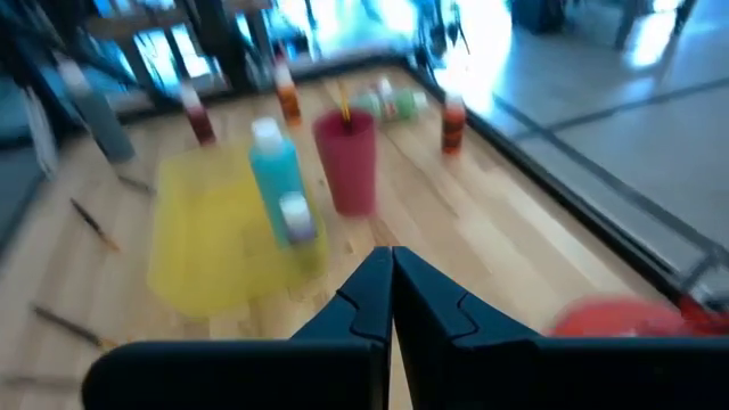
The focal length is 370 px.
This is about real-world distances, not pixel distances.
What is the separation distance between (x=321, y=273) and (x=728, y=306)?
38.5 centimetres

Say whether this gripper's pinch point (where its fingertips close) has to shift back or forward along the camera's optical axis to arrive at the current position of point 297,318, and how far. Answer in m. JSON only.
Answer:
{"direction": "forward", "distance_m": 0.280}

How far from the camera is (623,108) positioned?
2.198 metres

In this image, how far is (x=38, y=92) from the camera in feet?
2.263

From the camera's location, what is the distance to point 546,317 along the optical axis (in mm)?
364

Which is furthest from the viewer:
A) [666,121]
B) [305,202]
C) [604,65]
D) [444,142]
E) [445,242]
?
[604,65]

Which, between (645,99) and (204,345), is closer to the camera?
(204,345)

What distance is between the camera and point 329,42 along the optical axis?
3448mm

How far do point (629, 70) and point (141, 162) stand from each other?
10.014ft

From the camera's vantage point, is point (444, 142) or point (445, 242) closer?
point (445, 242)

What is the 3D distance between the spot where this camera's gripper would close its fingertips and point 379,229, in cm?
36.9

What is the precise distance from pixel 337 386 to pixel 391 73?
870 millimetres

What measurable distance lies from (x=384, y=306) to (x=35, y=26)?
86.6 centimetres

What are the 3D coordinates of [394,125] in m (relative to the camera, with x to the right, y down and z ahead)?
(0.058, -0.137, 0.668)

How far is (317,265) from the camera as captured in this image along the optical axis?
41.0 centimetres

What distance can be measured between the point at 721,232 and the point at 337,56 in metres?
1.663

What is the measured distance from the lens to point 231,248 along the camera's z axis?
47.5 centimetres

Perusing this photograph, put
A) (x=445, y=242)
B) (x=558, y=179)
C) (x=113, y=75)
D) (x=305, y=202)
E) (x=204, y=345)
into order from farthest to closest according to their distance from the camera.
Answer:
(x=113, y=75)
(x=558, y=179)
(x=445, y=242)
(x=305, y=202)
(x=204, y=345)

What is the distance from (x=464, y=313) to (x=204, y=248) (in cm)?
47.1

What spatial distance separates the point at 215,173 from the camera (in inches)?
22.31

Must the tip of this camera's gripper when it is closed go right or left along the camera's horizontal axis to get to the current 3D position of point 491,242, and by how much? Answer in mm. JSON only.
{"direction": "right", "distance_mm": 144}

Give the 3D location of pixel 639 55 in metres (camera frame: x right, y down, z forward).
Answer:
(2.048, -1.081, 2.707)

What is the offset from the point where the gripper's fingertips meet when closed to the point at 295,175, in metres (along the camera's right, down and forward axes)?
(-0.079, -0.045, 0.271)

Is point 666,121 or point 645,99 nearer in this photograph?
point 666,121

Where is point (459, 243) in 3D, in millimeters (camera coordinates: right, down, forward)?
(117, 50, 446)

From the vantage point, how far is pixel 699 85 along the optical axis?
2303 mm

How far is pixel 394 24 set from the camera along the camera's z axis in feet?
11.906
